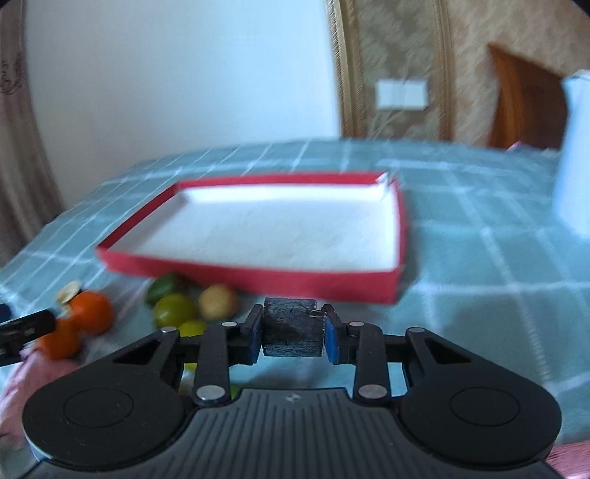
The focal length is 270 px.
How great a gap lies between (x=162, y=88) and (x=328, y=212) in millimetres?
822

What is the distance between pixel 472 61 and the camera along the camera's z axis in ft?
2.233

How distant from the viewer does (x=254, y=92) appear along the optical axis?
0.796 metres

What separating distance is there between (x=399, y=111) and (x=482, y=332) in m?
0.800

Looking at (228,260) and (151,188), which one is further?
(151,188)

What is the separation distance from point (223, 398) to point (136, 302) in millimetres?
226

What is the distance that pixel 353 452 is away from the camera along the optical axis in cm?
3.9

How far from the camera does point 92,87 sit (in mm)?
705

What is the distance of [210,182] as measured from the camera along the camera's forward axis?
0.391m

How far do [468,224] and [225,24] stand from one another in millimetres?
889

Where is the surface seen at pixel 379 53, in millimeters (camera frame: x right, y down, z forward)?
(265, -584, 655)

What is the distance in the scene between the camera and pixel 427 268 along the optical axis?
230 mm

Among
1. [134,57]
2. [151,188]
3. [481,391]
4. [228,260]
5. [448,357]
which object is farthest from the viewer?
[134,57]

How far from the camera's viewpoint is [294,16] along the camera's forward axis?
651mm

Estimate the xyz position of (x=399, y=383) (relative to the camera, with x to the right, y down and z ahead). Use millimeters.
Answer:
(60, 77, 133)

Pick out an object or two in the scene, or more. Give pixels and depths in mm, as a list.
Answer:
- dark cut chunk (291, 332): 124 mm
- red tray (257, 278): 210 mm

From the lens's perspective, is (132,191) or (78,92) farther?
(78,92)

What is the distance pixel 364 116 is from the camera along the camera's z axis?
769 mm
